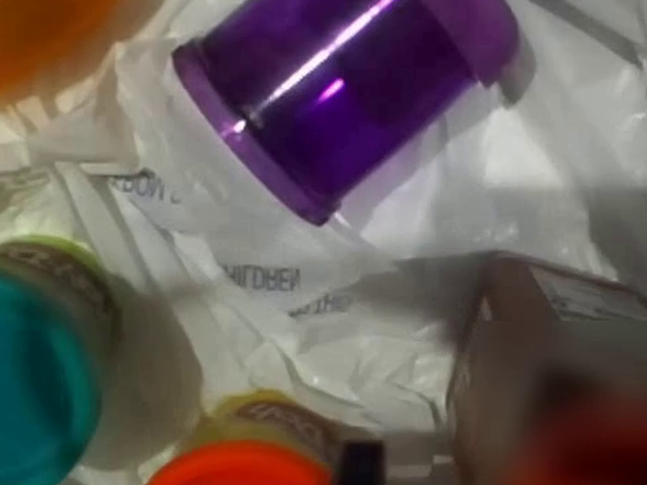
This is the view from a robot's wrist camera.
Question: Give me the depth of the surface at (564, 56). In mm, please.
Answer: 226 mm.

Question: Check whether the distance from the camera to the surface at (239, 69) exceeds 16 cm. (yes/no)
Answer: Yes

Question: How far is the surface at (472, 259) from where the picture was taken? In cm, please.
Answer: I'd estimate 24 cm.

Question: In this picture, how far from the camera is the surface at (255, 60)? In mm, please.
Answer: Maybe 200 mm.

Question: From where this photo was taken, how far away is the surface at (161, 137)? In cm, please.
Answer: Looks like 23 cm.

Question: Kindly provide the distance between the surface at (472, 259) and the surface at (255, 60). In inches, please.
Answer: Just about 3 in.

